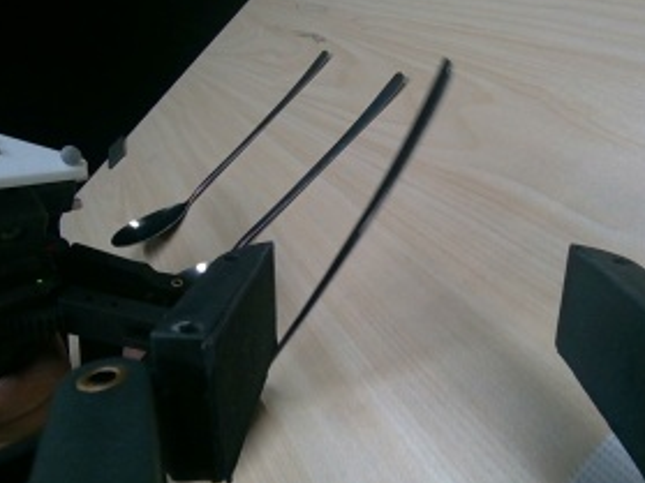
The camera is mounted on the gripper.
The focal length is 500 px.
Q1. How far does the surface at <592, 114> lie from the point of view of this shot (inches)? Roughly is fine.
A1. 7

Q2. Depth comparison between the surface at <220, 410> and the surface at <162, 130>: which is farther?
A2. surface at <162, 130>

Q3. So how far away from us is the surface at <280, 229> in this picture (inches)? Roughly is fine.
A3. 10

